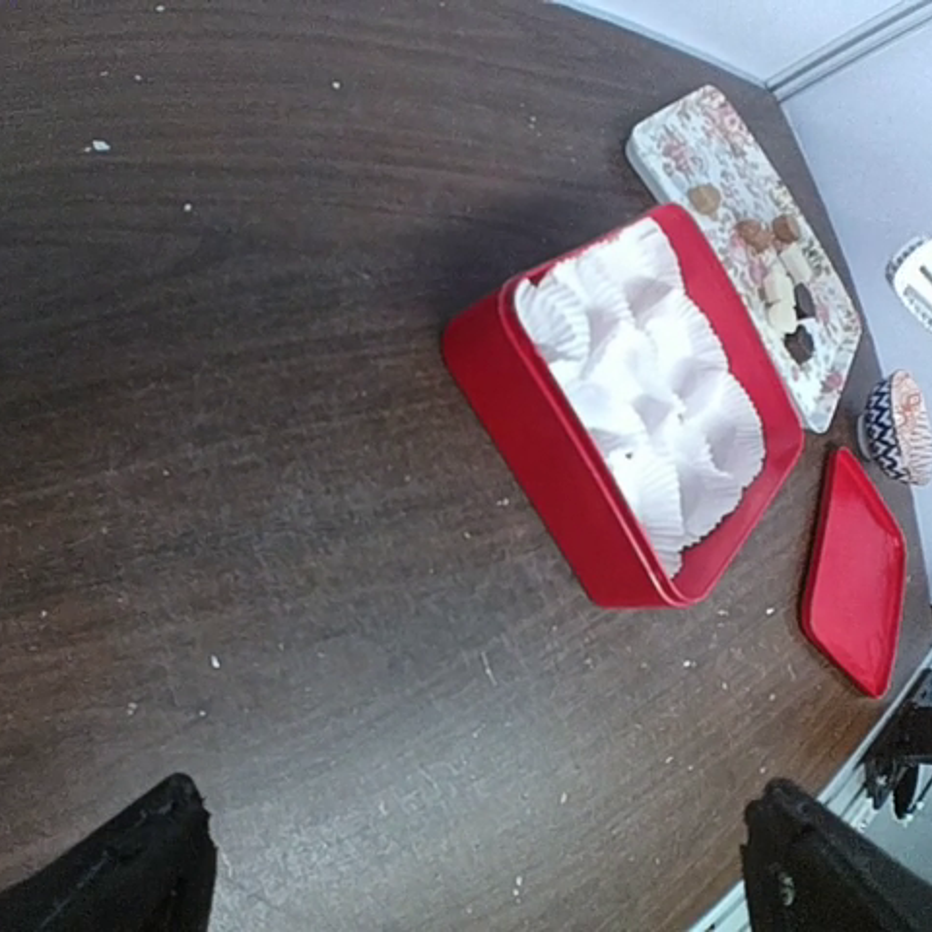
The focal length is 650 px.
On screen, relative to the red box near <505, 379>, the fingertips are lower.
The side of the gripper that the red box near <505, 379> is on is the right.
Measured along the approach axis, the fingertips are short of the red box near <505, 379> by 9 inches.
